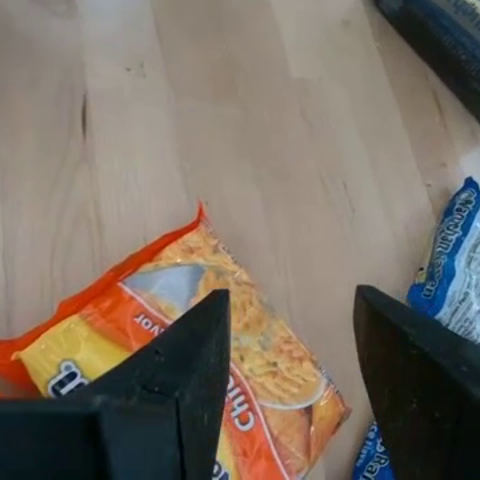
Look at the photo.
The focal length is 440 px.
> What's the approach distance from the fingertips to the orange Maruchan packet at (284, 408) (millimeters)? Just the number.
64
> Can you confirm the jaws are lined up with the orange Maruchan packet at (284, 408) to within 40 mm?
nope
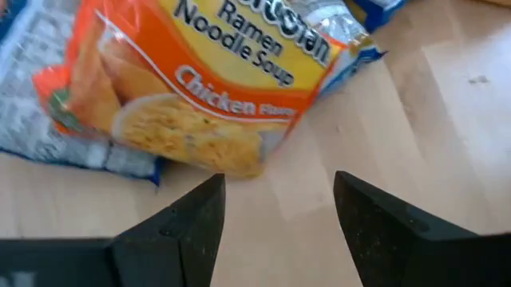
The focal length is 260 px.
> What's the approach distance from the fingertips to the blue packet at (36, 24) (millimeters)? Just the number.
59
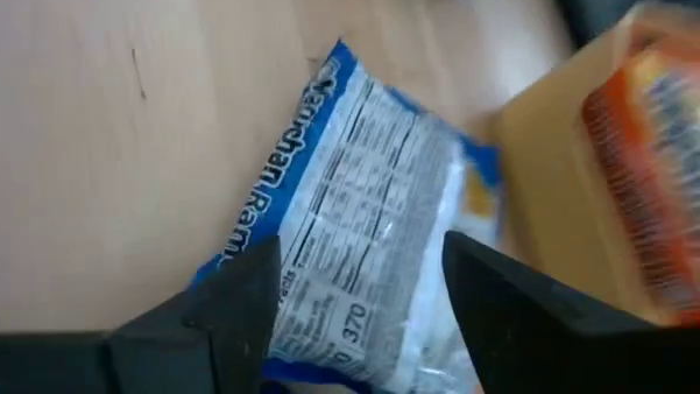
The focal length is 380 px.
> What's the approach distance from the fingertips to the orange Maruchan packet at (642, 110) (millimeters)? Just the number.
77
